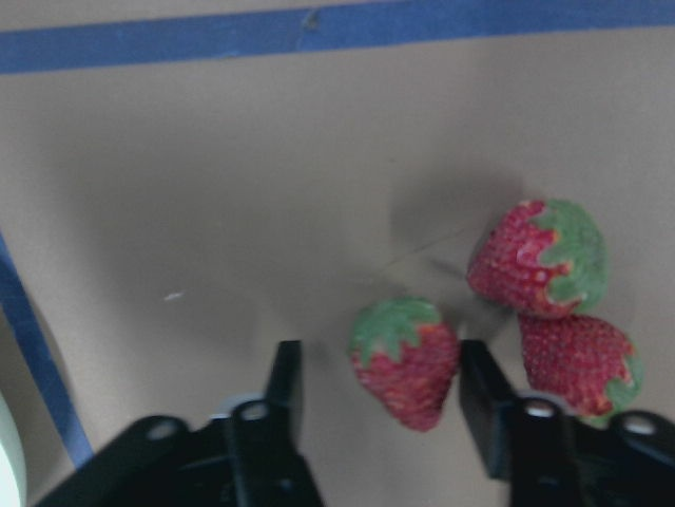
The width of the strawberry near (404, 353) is 34 mm.
